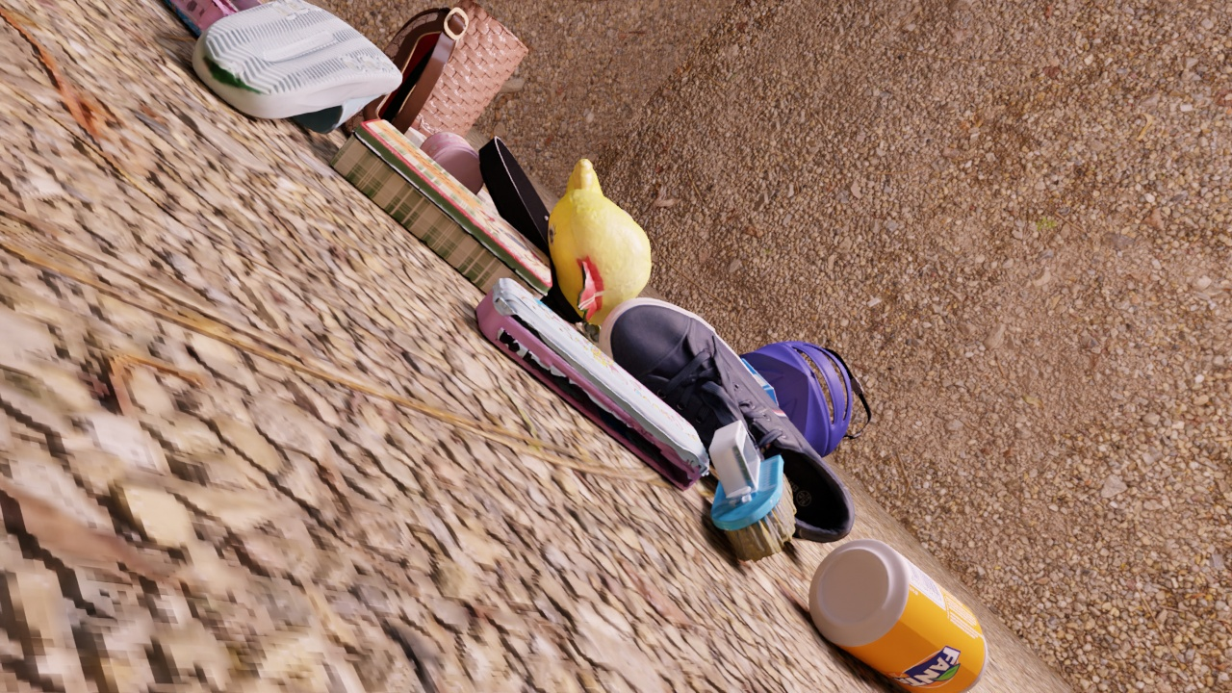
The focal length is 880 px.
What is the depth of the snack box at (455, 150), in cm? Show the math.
Opposite edges: (405, 132), (497, 213)
Actual size ≈ 16.1 cm
Size in pixels = √((497 − 405)² + (213 − 132)²) = 123 px
Distance from the camera = focal length × actual size / size in pixels = 880 × 16.1 / 123 = 115.2 cm
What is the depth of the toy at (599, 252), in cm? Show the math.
Opposite edges: (568, 179), (648, 282)
Actual size ≈ 12.7 cm
Size in pixels = √((648 − 568)² + (282 − 179)²) = 130 px
Distance from the camera = focal length × actual size / size in pixels = 880 × 12.7 / 130 = 86.0 cm
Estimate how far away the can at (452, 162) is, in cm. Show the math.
Opposite edges: (427, 138), (483, 185)
Actual size ≈ 8.5 cm
Size in pixels = √((483 − 427)² + (185 − 138)²) = 73 px
Distance from the camera = focal length × actual size / size in pixels = 880 × 8.5 / 73 = 102.5 cm
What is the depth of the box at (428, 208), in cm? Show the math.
Opposite edges: (350, 136), (542, 297)
Actual size ≈ 21.8 cm
Size in pixels = √((542 − 350)² + (297 − 136)²) = 251 px
Distance from the camera = focal length × actual size / size in pixels = 880 × 21.8 / 251 = 76.4 cm
